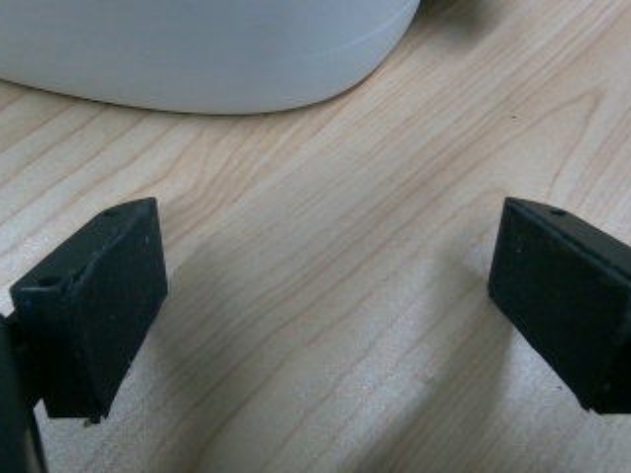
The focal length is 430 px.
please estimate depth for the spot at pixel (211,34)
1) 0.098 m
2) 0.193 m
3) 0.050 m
1

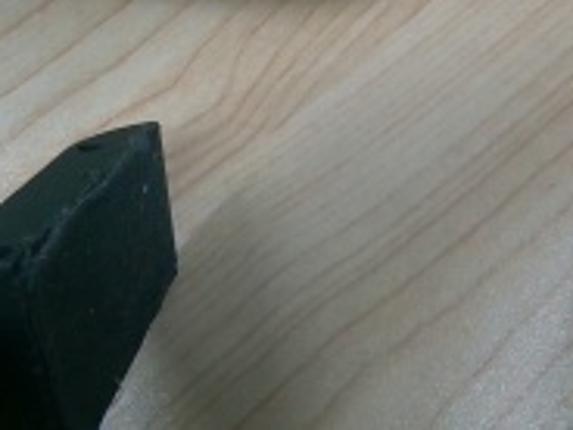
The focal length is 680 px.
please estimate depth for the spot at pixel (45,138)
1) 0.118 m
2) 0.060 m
1

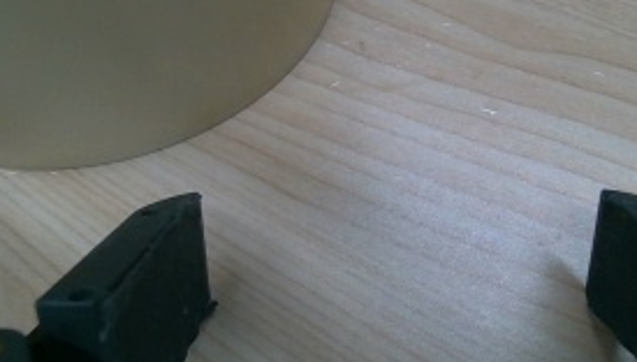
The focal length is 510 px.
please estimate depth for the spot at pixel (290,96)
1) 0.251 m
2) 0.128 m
2

